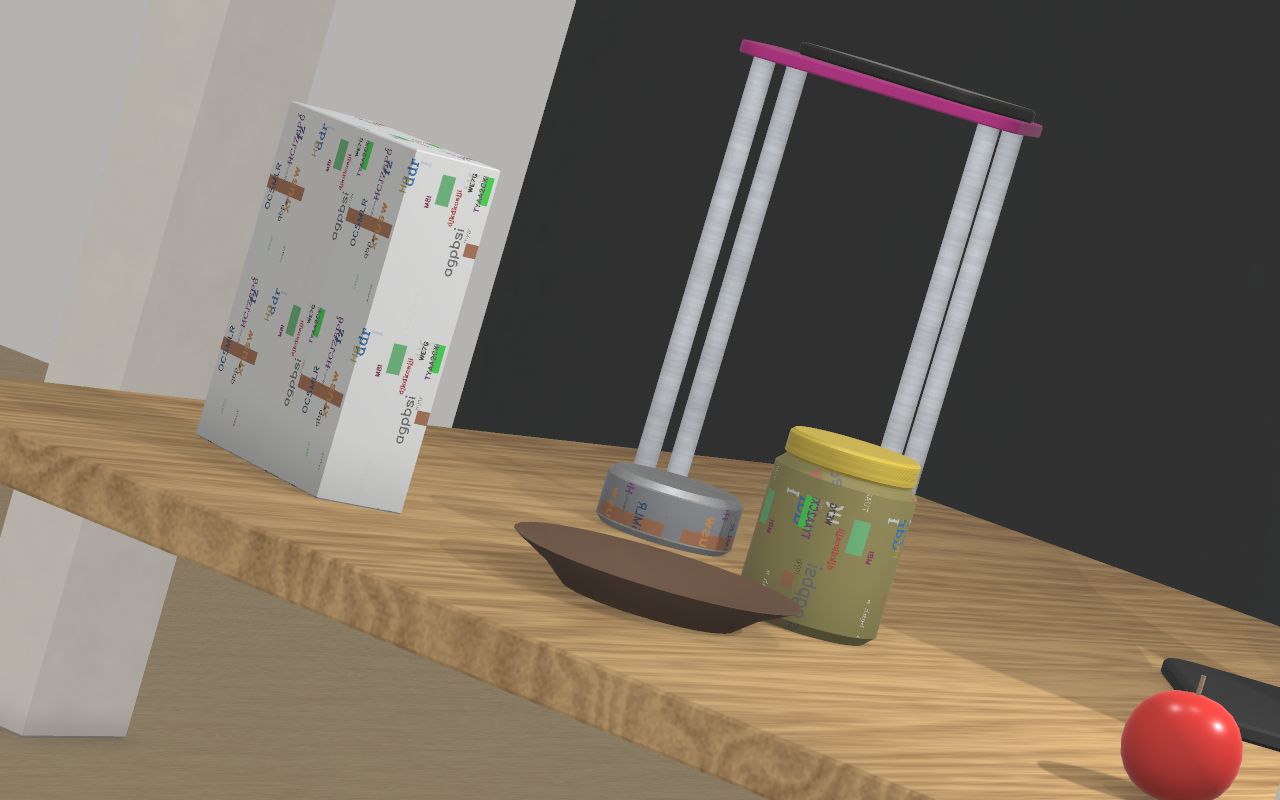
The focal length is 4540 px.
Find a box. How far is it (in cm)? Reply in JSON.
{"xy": [347, 307], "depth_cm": 248.6}
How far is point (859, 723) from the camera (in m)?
2.257
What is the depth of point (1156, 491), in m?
6.209
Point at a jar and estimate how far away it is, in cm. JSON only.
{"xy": [833, 533], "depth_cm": 249.4}
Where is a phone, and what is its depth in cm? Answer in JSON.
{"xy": [917, 82], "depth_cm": 277.3}
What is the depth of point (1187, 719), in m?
2.268
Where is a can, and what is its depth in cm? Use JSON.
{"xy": [669, 509], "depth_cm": 269.9}
